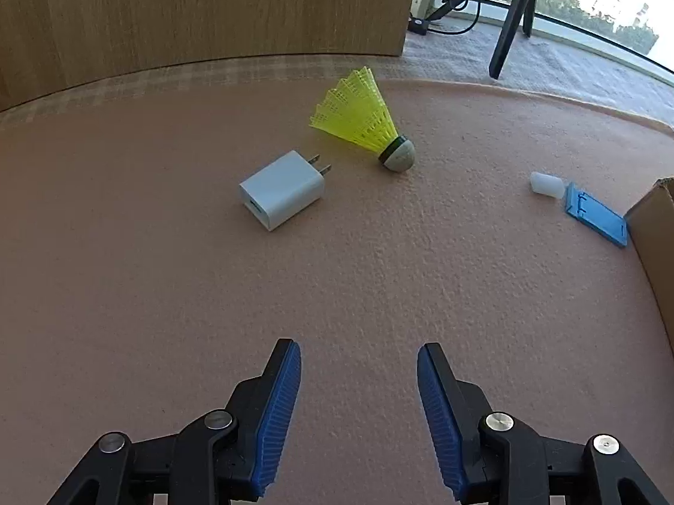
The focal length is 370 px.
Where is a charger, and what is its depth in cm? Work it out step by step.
Location: (289, 183)
Edge pixels: (271, 163), (303, 208)
Size in pixels = sqrt((303 - 271)**2 + (208 - 163)**2) = 55 px
True size ~ 3.8 cm
Depth = focal length * true size / size in pixels = 370 * 3.8 / 55 = 25.6 cm
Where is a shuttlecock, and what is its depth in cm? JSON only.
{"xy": [351, 113], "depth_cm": 25.2}
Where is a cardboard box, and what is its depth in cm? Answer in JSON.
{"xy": [664, 215], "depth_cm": 24.7}
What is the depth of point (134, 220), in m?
0.23
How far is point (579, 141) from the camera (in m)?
0.35
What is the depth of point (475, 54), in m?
0.40
